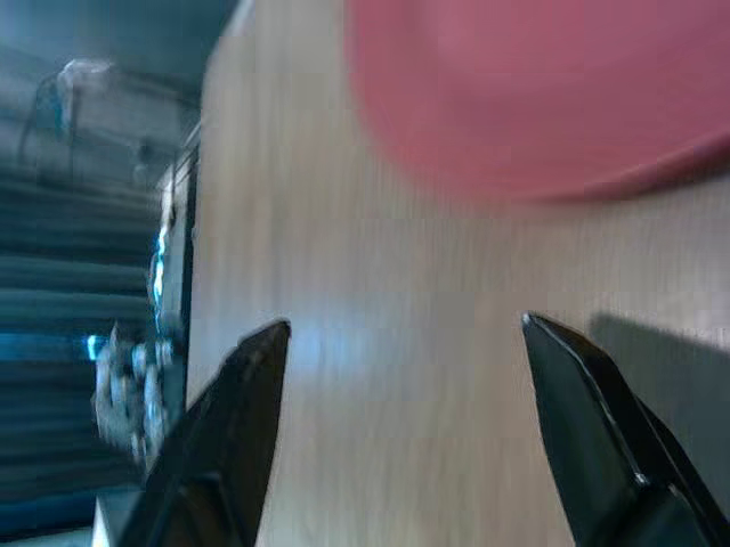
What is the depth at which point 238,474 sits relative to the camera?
72 millimetres

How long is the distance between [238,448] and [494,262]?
0.088m

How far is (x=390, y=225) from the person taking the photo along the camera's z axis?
0.180 m

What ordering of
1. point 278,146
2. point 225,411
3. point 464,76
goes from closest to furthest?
1. point 225,411
2. point 464,76
3. point 278,146

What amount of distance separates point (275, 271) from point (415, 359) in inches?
5.48

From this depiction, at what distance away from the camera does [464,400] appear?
0.445 feet

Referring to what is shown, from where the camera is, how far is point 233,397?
0.079 metres

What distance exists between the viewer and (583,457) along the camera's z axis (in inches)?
3.02

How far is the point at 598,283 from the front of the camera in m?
0.106

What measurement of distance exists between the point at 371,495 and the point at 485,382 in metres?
0.072

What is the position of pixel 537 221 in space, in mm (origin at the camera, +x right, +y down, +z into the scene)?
(44, -14, 121)

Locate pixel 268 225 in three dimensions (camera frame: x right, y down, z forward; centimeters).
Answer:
(-6.4, -3.0, 29.3)

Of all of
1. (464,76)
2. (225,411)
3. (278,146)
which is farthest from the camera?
(278,146)

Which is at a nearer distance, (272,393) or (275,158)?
(272,393)

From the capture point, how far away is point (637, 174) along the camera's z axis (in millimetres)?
91

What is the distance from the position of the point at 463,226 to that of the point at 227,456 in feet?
0.330

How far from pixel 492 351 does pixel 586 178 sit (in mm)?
54

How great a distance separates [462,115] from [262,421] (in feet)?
0.347

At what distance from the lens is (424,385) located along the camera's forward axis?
0.152 meters

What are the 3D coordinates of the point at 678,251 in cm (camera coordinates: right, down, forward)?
(6.2, -0.4, 9.3)

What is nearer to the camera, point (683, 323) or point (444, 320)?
point (683, 323)

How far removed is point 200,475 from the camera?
65 mm

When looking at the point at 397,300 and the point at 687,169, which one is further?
the point at 397,300
